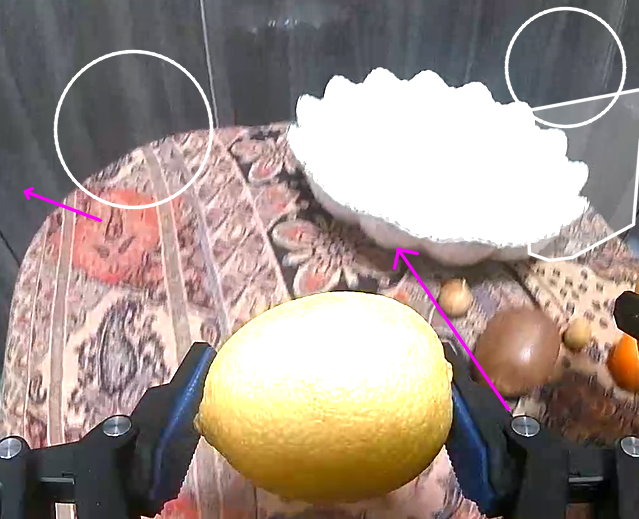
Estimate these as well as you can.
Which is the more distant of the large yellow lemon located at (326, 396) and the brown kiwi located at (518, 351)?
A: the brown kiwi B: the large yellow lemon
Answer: A: the brown kiwi
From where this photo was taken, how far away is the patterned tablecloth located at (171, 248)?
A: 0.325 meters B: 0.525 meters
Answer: A: 0.325 meters
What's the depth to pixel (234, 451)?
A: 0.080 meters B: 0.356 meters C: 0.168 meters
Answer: A: 0.080 meters
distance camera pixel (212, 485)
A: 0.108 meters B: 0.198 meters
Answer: B: 0.198 meters
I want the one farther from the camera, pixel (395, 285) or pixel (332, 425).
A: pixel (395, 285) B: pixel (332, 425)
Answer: A: pixel (395, 285)
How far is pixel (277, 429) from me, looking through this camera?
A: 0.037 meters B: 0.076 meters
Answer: B: 0.076 meters
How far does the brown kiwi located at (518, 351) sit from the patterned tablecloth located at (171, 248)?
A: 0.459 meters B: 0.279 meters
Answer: B: 0.279 meters
